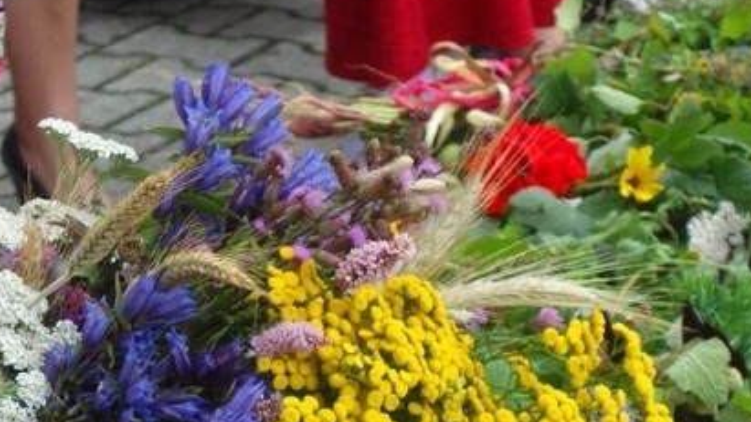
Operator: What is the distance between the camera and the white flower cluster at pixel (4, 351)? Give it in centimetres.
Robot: Somewhere near 160.5 cm.
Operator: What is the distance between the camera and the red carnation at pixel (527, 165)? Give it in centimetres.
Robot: Somewhere near 214.9 cm.
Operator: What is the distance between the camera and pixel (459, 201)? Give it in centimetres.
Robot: Somewhere near 174.9 cm.
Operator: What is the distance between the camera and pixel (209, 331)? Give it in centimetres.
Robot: Somewhere near 168.3 cm.
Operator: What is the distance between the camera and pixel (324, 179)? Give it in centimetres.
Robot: Somewhere near 170.5 cm.
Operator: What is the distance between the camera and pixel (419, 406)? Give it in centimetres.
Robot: Somewhere near 163.3 cm.
